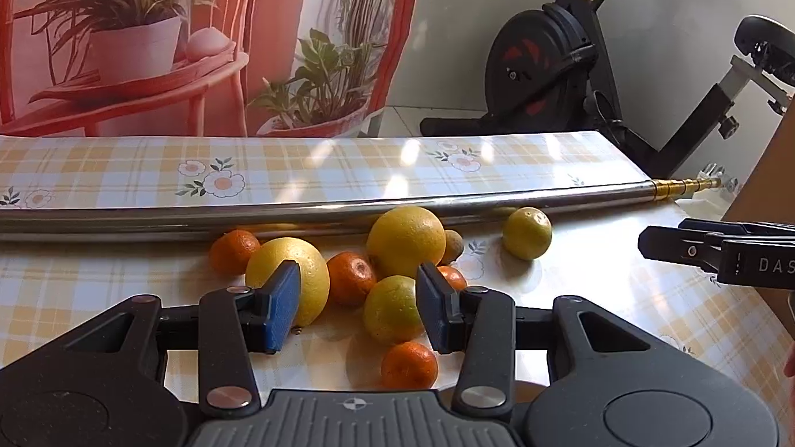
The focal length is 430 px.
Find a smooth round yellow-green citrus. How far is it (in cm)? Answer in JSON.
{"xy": [407, 237], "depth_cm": 30.4}
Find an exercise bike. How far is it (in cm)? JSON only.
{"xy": [547, 65], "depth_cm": 118.5}
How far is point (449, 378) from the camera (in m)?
0.26
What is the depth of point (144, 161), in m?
0.39
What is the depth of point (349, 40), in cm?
89.6
